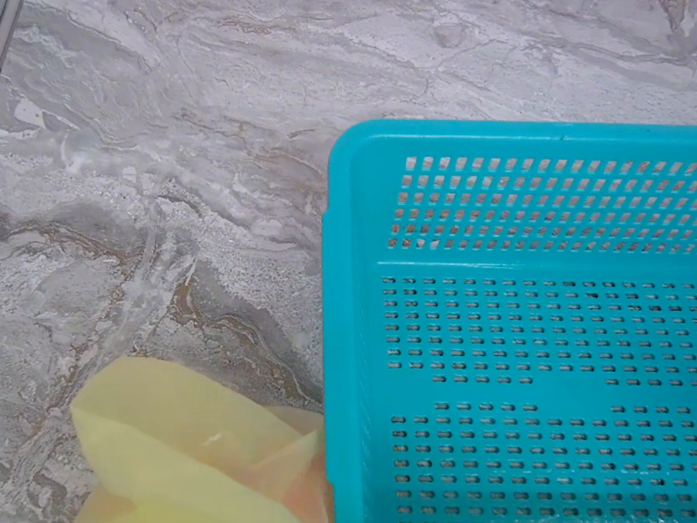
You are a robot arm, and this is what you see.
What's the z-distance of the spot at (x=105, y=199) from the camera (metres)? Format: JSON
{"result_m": 0.405}
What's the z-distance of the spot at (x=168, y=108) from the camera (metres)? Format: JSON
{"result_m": 0.455}
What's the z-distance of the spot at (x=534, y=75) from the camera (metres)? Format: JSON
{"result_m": 0.518}
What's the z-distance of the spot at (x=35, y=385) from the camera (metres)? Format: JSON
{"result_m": 0.331}
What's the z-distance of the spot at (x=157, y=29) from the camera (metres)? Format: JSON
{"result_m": 0.497}
